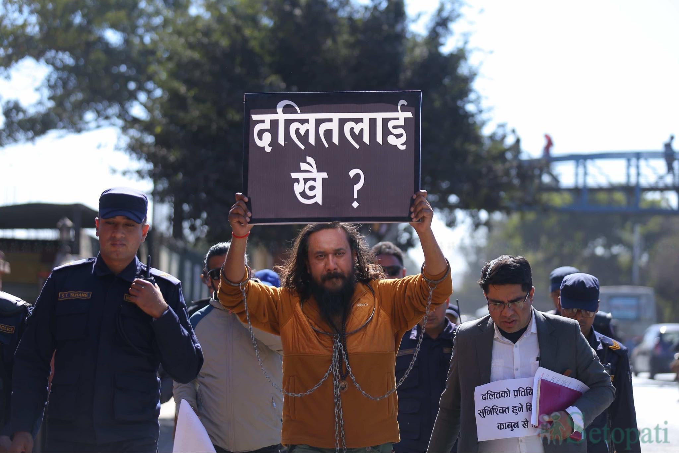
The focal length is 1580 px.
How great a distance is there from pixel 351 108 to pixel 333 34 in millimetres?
27047

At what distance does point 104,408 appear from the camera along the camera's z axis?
7137 mm

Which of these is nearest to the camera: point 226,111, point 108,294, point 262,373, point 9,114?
point 108,294

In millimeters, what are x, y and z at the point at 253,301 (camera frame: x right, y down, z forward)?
(-429, 373, 7863)

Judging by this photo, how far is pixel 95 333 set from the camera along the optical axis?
7.33 meters

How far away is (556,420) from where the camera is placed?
738 cm

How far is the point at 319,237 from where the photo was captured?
8.13 metres

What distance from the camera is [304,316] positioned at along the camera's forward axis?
780cm

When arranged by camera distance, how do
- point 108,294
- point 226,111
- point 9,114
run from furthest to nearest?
point 9,114 > point 226,111 > point 108,294

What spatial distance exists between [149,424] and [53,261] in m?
18.4

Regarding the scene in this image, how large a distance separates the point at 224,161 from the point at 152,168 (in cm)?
383

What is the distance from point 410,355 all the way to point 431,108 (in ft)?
84.2

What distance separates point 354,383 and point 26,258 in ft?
61.8

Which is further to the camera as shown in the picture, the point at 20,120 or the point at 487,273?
the point at 20,120

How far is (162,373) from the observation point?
10.3 m

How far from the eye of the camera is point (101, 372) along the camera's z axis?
7207 millimetres

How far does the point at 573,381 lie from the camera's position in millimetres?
7707

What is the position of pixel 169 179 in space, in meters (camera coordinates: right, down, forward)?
(-3.80, -1.04, 35.19)

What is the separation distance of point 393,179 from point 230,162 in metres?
25.1

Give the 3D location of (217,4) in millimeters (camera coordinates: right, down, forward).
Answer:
(-3031, -5521, 39187)

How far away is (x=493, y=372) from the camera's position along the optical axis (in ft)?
26.0

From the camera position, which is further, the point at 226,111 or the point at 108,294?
the point at 226,111
